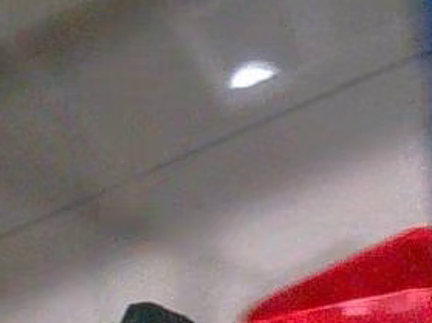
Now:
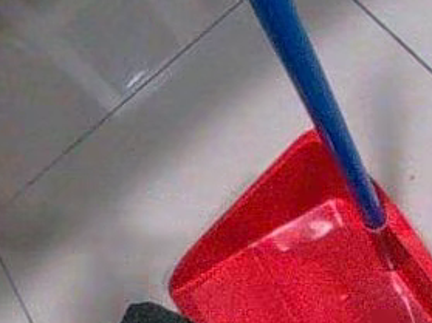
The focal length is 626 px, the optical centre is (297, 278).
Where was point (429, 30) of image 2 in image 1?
out of view
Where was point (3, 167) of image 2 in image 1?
[121, 151]
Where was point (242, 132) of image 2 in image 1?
[353, 195]
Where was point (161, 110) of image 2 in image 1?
[283, 148]
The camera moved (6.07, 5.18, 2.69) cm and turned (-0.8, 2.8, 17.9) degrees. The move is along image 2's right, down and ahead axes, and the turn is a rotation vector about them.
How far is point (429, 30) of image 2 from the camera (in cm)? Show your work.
Same point in image 1: out of view, so can't triangulate
Depth by eye ~ 70.7 cm
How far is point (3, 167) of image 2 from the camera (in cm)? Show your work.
Same point in image 1: (121, 151)
Lens distortion: small
Without the rotation = (121, 151) rotated by (0.8, -2.8, -17.9) degrees = (55, 206)
Parallax in x = 55 - 3 = 52 px
Pixels from centre = 55 - 297 = -242 px
Depth = (focal length * move right - pixels from centre * move ahead) / parallax = (626 * 6.07 - (-242) * 2.69) / 52 = (3799.82 - (-650.98)) / 52 = 4450.8 / 52 = 85.6 cm
